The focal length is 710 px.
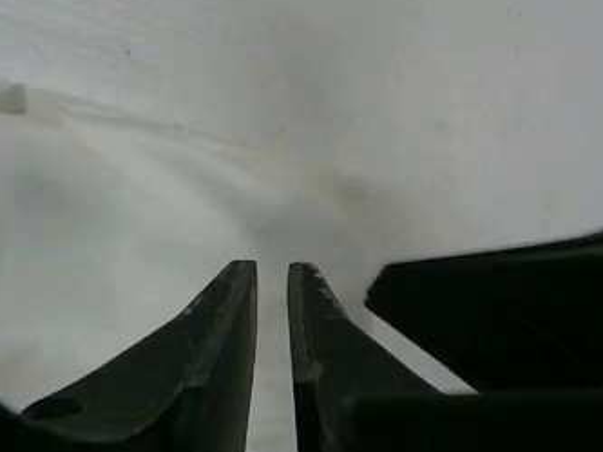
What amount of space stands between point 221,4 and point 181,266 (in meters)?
0.102

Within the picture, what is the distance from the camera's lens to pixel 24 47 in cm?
21.4

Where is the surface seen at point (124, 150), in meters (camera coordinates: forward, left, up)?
(0.233, 0.059, 0.025)

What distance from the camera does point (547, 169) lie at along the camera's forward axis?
1.385 ft

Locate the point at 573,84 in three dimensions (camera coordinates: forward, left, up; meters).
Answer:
(0.456, -0.176, 0.092)

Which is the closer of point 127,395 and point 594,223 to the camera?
point 127,395

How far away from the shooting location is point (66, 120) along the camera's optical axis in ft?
0.717

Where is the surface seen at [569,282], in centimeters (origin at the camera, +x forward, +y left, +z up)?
(19.3, -7.3, -1.5)

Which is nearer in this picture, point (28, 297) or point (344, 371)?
point (344, 371)

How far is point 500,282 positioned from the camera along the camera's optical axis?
19.8cm

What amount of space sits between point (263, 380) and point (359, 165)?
0.104 metres

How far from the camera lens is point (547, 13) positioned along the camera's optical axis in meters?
0.442

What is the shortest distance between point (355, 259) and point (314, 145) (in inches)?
2.04

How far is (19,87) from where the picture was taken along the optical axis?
21.1 centimetres

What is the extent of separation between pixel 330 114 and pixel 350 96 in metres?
0.016

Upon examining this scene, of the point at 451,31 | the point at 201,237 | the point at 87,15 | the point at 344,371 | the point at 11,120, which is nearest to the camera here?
the point at 344,371

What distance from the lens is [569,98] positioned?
45.0 centimetres

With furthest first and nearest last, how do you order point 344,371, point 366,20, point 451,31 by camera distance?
point 451,31 > point 366,20 > point 344,371

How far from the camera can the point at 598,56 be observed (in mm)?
486

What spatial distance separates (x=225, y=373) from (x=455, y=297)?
11.2 centimetres

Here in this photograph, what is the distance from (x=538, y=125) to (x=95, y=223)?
0.292 metres

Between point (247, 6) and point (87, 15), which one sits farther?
point (247, 6)

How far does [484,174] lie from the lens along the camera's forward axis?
14.80 inches
